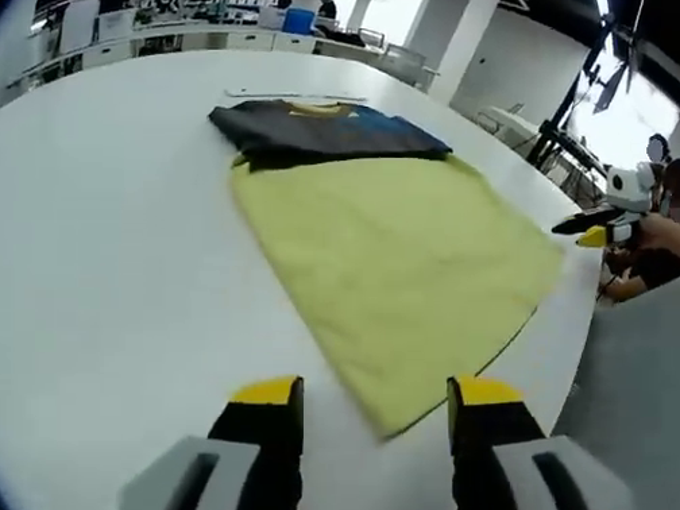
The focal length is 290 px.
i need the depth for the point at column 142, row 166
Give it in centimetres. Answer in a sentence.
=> The point at column 142, row 166 sits 21.6 centimeters from the camera.
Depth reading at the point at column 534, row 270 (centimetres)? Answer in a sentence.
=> The depth of the point at column 534, row 270 is 26.5 centimeters.
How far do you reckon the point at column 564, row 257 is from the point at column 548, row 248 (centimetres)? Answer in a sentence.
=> The direct distance between the point at column 564, row 257 and the point at column 548, row 248 works out to 4.2 centimeters.
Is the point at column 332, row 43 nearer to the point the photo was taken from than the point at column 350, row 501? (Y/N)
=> N.
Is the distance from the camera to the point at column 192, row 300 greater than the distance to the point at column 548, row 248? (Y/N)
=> N.
